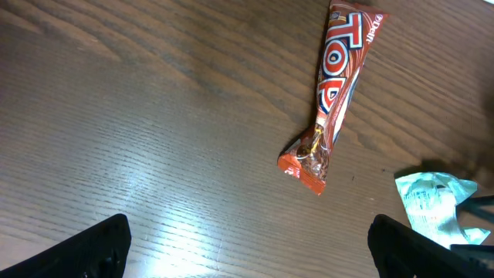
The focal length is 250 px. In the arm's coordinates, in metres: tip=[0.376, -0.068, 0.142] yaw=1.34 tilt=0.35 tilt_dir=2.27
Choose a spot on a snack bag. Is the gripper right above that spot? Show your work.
Snack bag: pixel (356, 20)
Where the gripper would land: (213, 147)
Offset right in the image ≈ 0.120 m
Offset up in the image ≈ 0.114 m
Image right, in the arm's axes = (cos(yaw), sin(yaw)) = (cos(1.34), sin(1.34)) = (0.229, 0.973)
Image up, in the arm's axes = (-sin(yaw), cos(yaw)) = (-0.973, 0.229)
Move = offset right · image right + offset up · image up = 0.120 · (0.229, 0.973) + 0.114 · (-0.973, 0.229) = (-0.083, 0.143) m
New position = tip + move = (0.376, -0.068) + (-0.083, 0.143) = (0.293, 0.075) m
Distance to move = √((-0.083)² + 0.143²) = 0.165 m
Lined up (within 0.02 m)? 0.165 ≥ 0.02, so no
